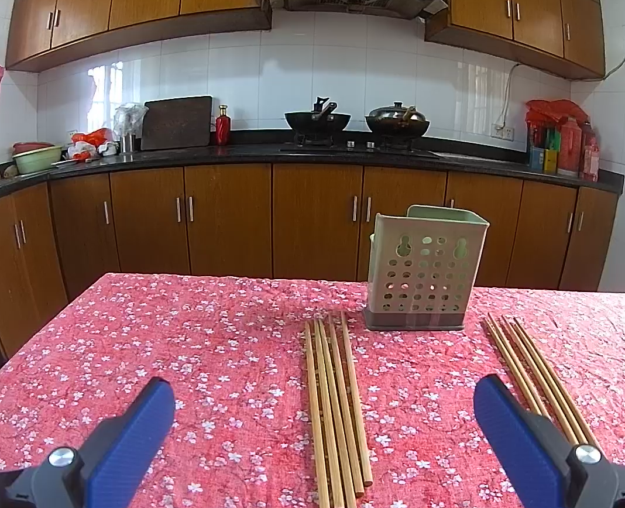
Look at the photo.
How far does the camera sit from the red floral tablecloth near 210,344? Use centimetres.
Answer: 39.0 centimetres.
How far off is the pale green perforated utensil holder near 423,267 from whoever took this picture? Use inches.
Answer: 15.9 inches.
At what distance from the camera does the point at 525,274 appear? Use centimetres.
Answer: 166.6 centimetres.
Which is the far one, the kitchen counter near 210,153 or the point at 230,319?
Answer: The kitchen counter near 210,153.
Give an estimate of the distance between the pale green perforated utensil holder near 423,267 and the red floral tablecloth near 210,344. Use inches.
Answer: 10.3 inches.
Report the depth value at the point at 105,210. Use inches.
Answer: 58.8 inches.
